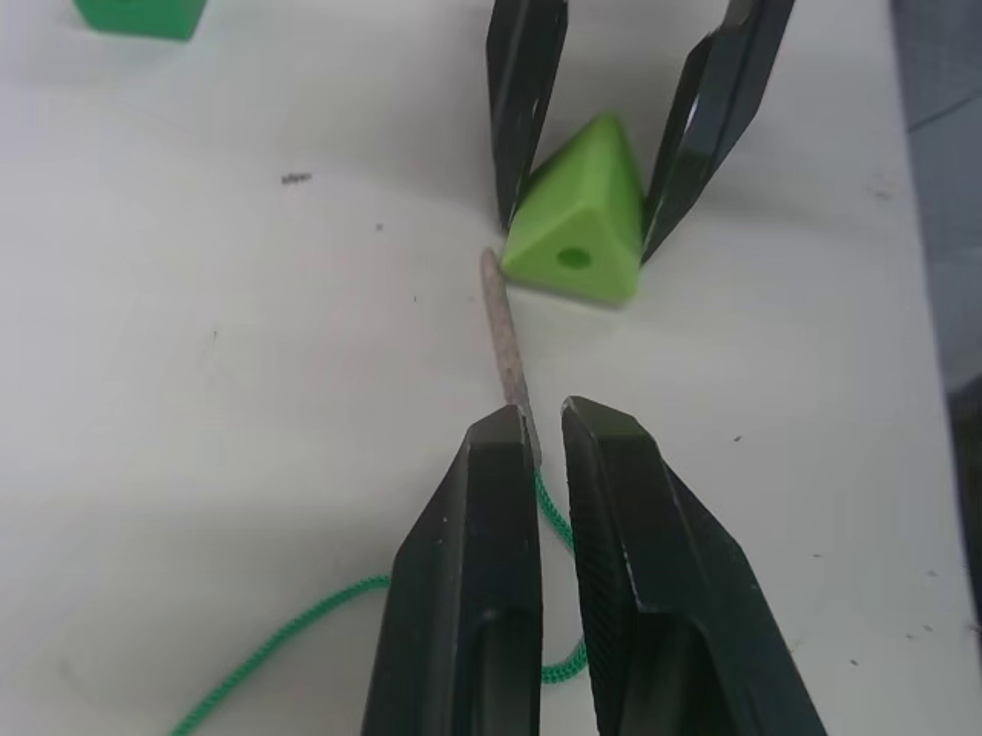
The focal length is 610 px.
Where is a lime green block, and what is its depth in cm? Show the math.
Pixel: (574, 238)
Edges: (565, 291), (603, 115)
Apparent size = √((603 − 565)² + (291 − 115)²) = 180 px
Actual size ≈ 3.9 cm
Depth = focal length × actual size ÷ apparent size = 610 × 3.9 ÷ 180 = 13.2 cm
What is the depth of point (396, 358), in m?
0.133
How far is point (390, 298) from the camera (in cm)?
13.9
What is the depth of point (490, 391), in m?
0.132
